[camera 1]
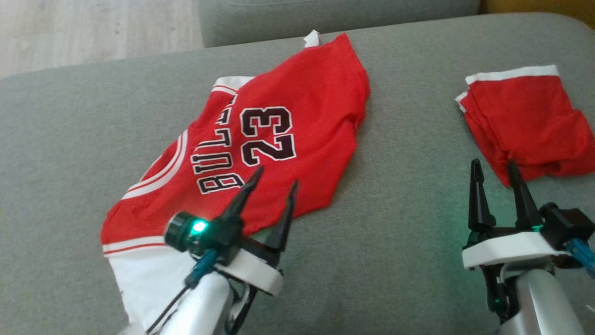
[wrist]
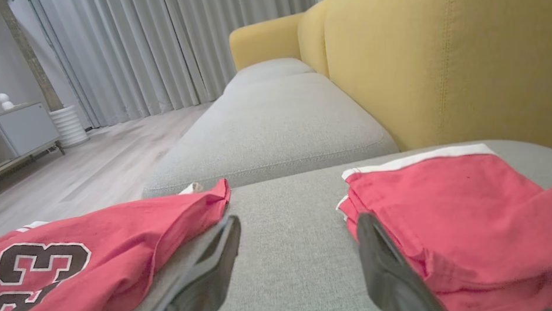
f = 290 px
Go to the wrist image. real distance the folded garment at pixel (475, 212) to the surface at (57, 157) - 3.33m
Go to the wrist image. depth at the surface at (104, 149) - 2.59m
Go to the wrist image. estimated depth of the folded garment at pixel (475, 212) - 0.19m
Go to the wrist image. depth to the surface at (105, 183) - 1.77m
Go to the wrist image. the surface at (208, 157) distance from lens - 0.63m
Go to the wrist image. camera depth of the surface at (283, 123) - 0.69m
